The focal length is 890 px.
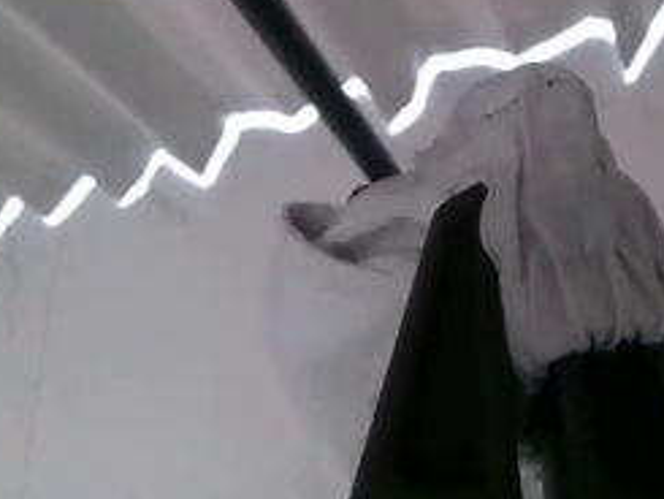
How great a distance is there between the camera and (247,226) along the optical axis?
5.174 ft

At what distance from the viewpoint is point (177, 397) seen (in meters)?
1.492

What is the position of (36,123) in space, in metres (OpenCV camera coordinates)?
(-0.497, -0.215, 1.554)

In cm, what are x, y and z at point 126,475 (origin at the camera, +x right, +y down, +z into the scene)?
(-32.7, 36.9, 147.0)

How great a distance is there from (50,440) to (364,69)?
2.726ft

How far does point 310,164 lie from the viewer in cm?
157.7

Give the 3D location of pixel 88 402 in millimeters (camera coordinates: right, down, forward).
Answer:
(-412, 265, 1564)

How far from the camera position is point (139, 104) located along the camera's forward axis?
60.14 inches

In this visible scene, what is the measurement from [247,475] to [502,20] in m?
0.826

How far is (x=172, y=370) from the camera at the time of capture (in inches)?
59.78

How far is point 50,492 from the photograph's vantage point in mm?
1517

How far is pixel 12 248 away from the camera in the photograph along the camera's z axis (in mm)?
1795

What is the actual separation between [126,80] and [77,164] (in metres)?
0.255

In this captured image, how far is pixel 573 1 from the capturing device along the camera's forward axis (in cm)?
134.1

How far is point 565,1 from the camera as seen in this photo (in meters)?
1.342

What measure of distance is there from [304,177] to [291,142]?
0.271 feet
